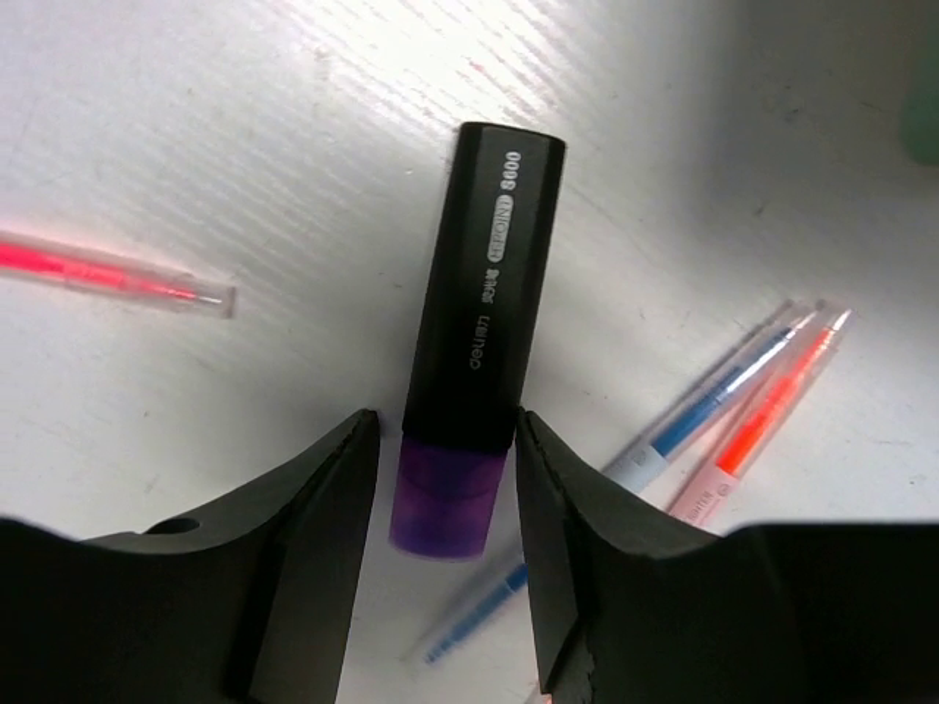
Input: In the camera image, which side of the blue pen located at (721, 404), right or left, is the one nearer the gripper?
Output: Left.
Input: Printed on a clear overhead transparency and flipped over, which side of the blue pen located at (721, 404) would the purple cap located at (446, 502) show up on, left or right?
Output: Right.
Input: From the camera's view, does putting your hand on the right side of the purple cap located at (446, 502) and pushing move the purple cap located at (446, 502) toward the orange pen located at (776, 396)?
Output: No.
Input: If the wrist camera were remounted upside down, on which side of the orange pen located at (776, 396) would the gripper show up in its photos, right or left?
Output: Right.
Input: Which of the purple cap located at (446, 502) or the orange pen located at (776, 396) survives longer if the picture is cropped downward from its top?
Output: The purple cap.
